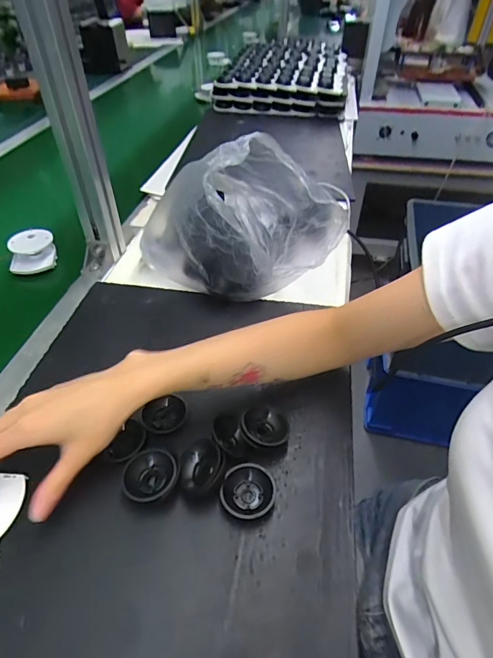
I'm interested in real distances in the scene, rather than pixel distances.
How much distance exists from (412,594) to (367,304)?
276 mm

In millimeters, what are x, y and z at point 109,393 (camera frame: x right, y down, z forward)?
(-110, 52, 328)

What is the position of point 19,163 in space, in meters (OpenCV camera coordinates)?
(-0.570, -0.415, 1.030)

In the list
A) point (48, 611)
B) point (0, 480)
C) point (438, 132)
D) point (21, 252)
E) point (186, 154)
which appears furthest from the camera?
point (438, 132)

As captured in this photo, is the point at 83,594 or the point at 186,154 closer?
the point at 83,594

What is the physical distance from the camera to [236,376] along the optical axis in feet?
1.255

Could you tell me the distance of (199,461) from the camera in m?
0.386

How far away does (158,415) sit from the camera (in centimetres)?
42.6

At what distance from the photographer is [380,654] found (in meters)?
0.425

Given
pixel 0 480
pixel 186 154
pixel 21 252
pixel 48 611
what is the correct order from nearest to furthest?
pixel 48 611 < pixel 0 480 < pixel 21 252 < pixel 186 154

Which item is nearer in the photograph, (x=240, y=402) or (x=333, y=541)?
(x=333, y=541)

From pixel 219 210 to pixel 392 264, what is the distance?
3.747ft

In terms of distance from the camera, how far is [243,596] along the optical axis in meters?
0.318

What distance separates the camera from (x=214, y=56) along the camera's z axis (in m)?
1.393

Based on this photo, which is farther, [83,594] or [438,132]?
[438,132]

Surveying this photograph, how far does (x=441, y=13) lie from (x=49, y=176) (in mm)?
1648

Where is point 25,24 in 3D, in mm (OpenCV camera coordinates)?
(-238, -328, 441)

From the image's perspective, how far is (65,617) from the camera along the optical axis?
30.2 centimetres

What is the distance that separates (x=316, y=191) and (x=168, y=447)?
350 millimetres

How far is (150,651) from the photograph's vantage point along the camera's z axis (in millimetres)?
293

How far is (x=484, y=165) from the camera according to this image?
1.326 meters

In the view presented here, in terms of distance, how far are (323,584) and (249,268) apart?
1.063 feet

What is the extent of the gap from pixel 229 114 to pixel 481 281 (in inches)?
39.21
